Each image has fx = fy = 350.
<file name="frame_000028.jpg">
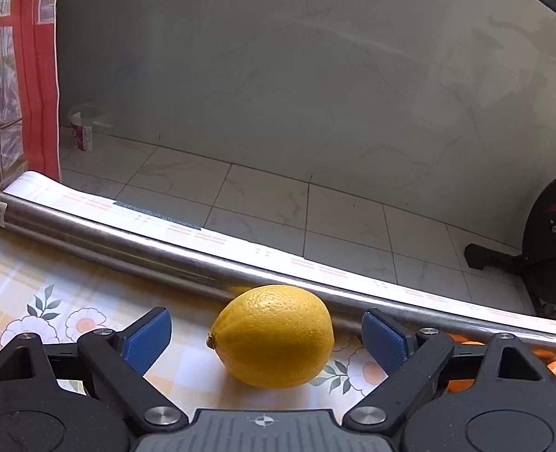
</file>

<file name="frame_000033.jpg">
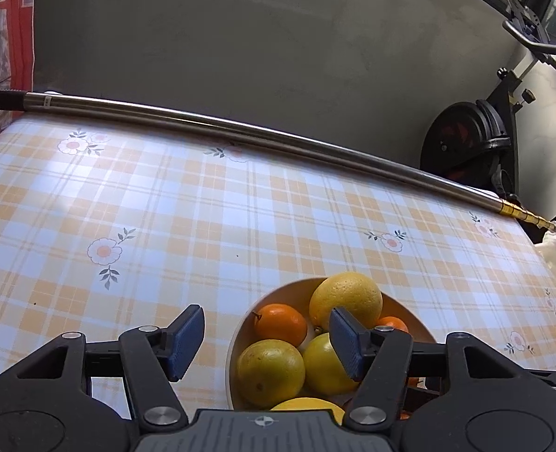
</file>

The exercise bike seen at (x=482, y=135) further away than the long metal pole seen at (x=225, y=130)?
Yes
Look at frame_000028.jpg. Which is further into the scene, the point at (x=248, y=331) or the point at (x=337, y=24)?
point at (x=337, y=24)
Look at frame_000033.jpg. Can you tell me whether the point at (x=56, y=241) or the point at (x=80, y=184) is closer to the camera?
point at (x=56, y=241)
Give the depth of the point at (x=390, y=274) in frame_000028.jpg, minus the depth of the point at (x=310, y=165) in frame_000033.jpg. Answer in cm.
54.2
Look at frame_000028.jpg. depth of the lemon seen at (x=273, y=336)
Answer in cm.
15.1
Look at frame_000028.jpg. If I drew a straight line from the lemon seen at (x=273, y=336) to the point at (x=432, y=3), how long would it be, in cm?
105.5
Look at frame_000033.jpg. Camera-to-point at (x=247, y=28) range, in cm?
118.7
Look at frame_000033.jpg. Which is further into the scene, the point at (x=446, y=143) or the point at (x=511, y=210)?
point at (x=446, y=143)
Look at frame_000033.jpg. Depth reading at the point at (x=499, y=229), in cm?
53.8
